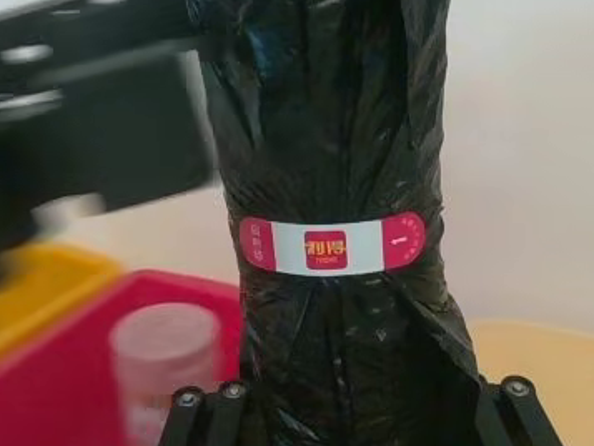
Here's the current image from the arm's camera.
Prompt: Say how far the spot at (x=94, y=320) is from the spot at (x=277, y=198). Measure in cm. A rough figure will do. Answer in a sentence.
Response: Between the spot at (x=94, y=320) and the spot at (x=277, y=198), the distance is 28 cm.

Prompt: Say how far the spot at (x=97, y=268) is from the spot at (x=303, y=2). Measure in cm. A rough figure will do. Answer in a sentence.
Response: Between the spot at (x=97, y=268) and the spot at (x=303, y=2), the distance is 35 cm.

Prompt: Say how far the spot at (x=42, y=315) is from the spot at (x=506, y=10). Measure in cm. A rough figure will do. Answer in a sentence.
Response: Between the spot at (x=42, y=315) and the spot at (x=506, y=10), the distance is 30 cm.

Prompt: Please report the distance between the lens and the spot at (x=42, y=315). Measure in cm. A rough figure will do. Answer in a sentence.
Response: The spot at (x=42, y=315) has a depth from the camera of 36 cm.

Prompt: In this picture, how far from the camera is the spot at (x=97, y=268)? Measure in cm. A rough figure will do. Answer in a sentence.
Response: In camera coordinates, the spot at (x=97, y=268) has a depth of 42 cm.

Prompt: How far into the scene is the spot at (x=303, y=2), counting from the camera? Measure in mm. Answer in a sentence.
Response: Looking through the camera, the spot at (x=303, y=2) is about 97 mm away.

